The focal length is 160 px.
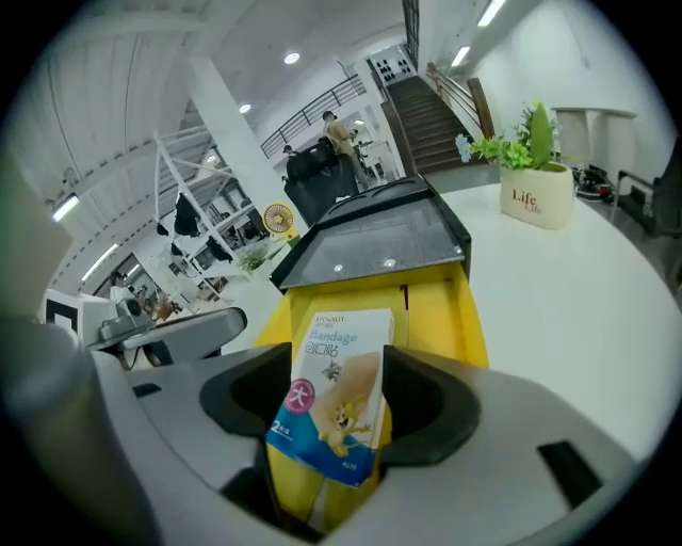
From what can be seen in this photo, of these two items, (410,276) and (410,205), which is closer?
(410,276)

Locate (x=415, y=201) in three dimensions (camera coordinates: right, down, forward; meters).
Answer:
(0.107, -0.096, 0.207)

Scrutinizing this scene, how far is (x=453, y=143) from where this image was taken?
200.2 centimetres

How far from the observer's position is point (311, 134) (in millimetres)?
5522

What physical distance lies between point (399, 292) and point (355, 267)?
6.1 centimetres

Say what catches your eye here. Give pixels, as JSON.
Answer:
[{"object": "bandage box", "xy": [336, 389]}]

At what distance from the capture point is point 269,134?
5778mm

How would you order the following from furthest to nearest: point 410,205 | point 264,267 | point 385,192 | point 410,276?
point 264,267
point 385,192
point 410,205
point 410,276

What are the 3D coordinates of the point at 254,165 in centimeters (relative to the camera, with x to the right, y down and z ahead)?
(-72.1, -86.9, 113.4)

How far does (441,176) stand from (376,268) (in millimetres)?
2636

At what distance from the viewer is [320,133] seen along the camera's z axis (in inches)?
214.09

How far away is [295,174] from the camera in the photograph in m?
1.004

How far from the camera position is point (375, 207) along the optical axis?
0.233 meters

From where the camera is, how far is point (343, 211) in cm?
27.3

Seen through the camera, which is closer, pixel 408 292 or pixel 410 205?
pixel 408 292

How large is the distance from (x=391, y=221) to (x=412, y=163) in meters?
2.827

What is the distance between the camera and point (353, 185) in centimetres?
104.0

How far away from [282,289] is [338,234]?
0.372ft
